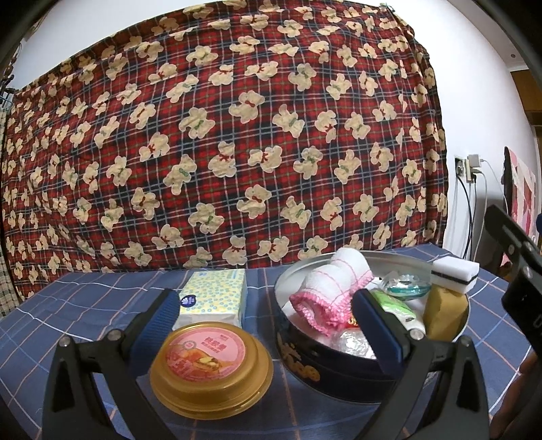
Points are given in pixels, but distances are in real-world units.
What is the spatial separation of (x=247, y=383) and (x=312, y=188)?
41.0 centimetres

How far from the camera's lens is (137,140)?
14.19 inches

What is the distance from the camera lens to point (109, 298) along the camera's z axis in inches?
12.50

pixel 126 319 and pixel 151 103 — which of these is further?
pixel 151 103

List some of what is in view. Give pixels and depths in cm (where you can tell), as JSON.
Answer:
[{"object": "red plaid bear-print cloth", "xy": [220, 135], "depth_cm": 38.4}, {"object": "yellow sponge", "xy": [443, 311]}, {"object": "pink lid", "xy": [209, 365], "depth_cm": 14.0}, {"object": "pale spotted tissue pack", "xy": [212, 298], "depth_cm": 24.9}, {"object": "green-labelled tissue pack", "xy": [396, 308]}, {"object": "round cookie tin", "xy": [298, 368], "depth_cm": 16.7}]

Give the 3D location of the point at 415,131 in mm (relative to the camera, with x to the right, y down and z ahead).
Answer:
(445, -296, 441)

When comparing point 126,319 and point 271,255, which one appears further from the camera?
point 271,255

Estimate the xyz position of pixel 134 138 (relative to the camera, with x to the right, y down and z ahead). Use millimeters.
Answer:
(-287, -205, 356)

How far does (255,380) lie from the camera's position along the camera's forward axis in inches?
5.32

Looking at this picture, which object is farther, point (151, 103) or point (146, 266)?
point (146, 266)

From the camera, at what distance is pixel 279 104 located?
38.4 cm

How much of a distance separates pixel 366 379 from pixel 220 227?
1.281 feet

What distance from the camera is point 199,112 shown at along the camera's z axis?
1.194 feet

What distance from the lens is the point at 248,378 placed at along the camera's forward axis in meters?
0.133

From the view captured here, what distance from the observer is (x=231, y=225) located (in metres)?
0.445

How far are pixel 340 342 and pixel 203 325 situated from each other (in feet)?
0.453

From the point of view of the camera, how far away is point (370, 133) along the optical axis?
431 mm

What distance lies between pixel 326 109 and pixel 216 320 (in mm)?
472
